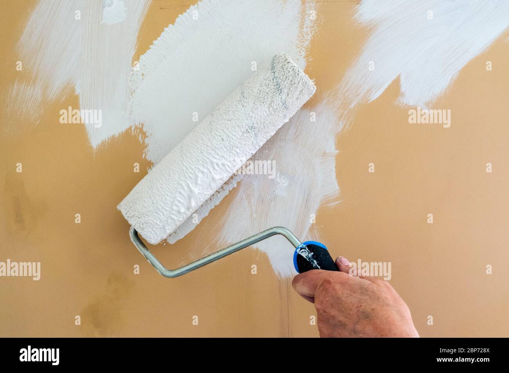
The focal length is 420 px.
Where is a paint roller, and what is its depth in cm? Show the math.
Position in the image: (219, 167)
Opposite edges: (147, 258), (300, 69)
Apparent span = √((300 − 147)² + (258 − 69)²) = 243 px
True span ≈ 20.0 cm
Distance from the camera = focal length × true span / apparent span = 420 × 20.0 / 243 = 34.6 cm
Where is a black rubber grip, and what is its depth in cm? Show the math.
Position in the image: (315, 259)
Opposite edges: (296, 258), (333, 260)
Apparent span = √((333 − 296)² + (260 − 258)²) = 37 px
True span ≈ 2.9 cm
Distance from the camera = focal length × true span / apparent span = 420 × 2.9 / 37 = 32.9 cm
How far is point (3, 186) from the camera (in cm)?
38.4
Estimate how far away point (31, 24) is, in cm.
37.8
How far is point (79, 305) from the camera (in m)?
0.389
